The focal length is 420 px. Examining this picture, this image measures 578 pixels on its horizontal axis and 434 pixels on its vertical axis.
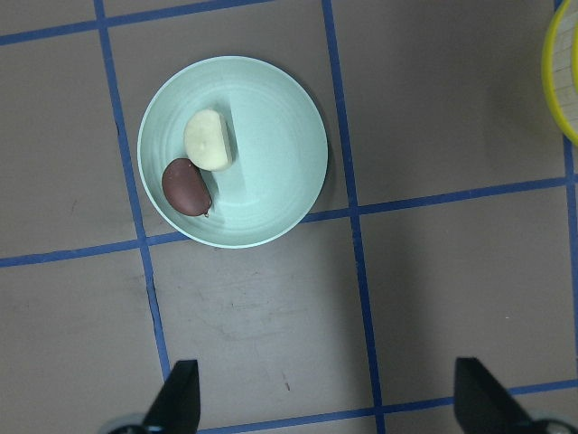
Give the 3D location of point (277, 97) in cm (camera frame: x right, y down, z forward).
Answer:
(-1.6, -12.8, 44.9)

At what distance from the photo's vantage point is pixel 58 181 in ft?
1.535

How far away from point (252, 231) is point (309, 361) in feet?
0.551

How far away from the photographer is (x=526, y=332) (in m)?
0.483

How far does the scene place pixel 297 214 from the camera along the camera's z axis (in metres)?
0.448

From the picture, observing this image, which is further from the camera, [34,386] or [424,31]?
[34,386]

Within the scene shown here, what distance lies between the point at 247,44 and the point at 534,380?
1.656 feet

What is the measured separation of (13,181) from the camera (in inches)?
18.44

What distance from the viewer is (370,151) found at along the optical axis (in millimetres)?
461

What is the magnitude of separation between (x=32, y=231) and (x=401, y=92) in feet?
1.449

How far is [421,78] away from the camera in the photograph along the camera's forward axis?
0.452 meters

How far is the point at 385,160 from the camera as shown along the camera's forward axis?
0.462 meters

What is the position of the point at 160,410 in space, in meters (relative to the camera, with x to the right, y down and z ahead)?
(-0.036, 0.053, 0.114)

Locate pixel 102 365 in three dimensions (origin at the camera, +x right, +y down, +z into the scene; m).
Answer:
(-0.225, 0.177, 0.493)

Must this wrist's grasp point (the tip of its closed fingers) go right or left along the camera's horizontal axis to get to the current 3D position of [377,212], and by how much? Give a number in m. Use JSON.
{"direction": "right", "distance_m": 0.084}

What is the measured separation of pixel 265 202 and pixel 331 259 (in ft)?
0.325

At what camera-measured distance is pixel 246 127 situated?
456 mm

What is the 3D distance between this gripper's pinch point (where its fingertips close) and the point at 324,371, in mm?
354

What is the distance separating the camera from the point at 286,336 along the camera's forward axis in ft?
1.596

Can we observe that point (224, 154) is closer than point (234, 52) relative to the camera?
Yes

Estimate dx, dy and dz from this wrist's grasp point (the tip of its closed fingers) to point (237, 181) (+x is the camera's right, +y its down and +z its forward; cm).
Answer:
(-7.3, -9.7, 30.3)

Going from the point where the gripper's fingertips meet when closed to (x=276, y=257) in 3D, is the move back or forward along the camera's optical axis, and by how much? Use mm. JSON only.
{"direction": "forward", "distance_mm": 315}

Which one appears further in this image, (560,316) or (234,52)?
(560,316)

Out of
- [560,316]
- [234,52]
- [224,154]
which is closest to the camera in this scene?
[224,154]

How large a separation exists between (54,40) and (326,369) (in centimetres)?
47.7

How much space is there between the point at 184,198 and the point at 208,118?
0.275 ft

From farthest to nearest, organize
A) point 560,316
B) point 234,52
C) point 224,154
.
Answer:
point 560,316
point 234,52
point 224,154
